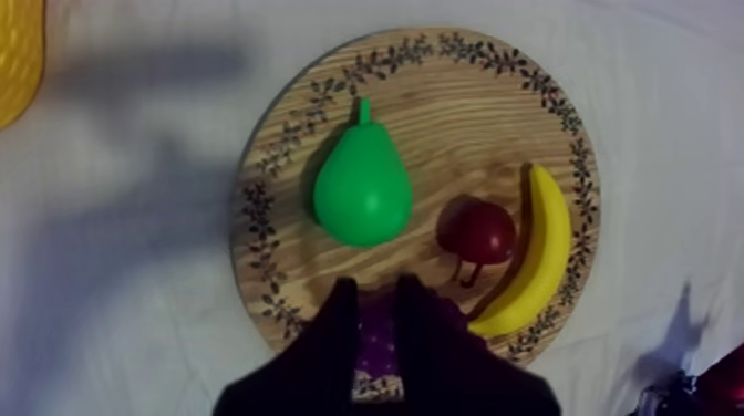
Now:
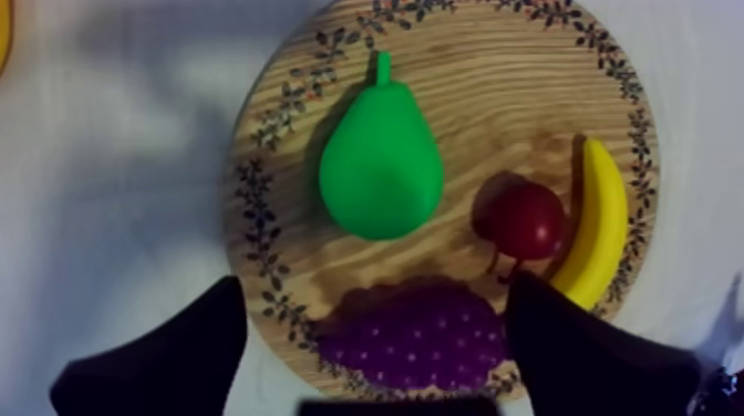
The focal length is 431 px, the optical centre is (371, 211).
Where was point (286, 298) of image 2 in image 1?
[282, 301]
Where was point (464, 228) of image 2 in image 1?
[431, 242]
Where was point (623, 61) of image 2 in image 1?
[563, 100]
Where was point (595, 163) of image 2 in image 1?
[540, 186]
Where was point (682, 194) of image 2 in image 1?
[624, 211]
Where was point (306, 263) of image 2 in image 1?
[300, 271]
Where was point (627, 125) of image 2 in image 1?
[569, 153]
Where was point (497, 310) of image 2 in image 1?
[464, 311]
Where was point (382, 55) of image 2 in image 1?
[363, 101]
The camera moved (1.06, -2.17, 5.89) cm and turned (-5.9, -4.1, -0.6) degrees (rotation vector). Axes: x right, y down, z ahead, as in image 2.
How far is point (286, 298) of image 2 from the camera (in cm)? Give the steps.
Same point in image 1: (282, 301)
Lens distortion: small
With the camera's turn undone = (282, 301) rotated by (5.9, 4.1, 0.6) degrees = (314, 254)
Disparity in y = 254 - 298 = -44 px
Pixels from centre = 254 - 211 = 43 px
Depth = (focal length × move down - pixels from centre × move ahead) / disparity = (431 × (-2.17) - 43 × 5.89) / (-44) = (-935.27 - 253.27) / (-44) = -1188.54 / (-44) = 27.0 cm
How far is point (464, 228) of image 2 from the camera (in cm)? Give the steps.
Same point in image 1: (431, 242)
Lens distortion: small
With the camera's turn undone = (431, 242) rotated by (5.9, 4.1, 0.6) degrees = (463, 198)
Disparity in y = 198 - 228 = -30 px
Pixels from centre = 198 - 211 = -13 px
Depth = (focal length × move down - pixels from centre × move ahead) / disparity = (431 × (-2.17) - (-13) × 5.89) / (-30) = (-935.27 - (-76.57)) / (-30) = -858.7 / (-30) = 28.6 cm
